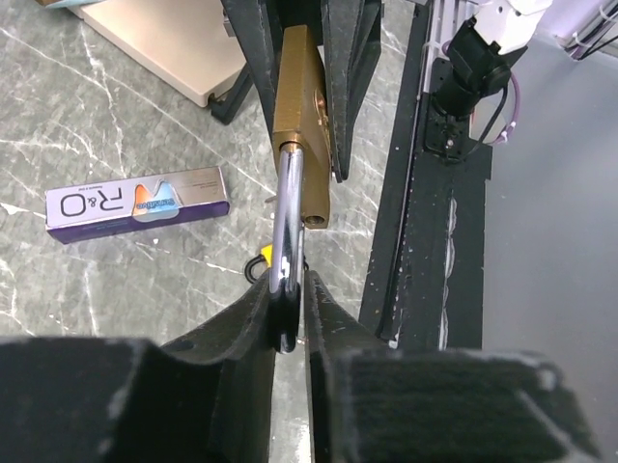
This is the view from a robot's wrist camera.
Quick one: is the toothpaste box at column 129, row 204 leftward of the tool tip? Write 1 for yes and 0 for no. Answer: 1
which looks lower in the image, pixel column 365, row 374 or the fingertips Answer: Pixel column 365, row 374 is lower in the image.
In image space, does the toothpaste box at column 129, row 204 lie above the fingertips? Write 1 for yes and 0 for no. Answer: 1.
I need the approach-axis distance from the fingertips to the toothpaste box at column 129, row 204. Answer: To be level with the toothpaste box at column 129, row 204, the gripper must still advance 20.1 centimetres.
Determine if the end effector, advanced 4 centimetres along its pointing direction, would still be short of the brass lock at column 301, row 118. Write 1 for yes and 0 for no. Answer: 0
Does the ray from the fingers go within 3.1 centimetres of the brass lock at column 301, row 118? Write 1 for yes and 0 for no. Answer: 0
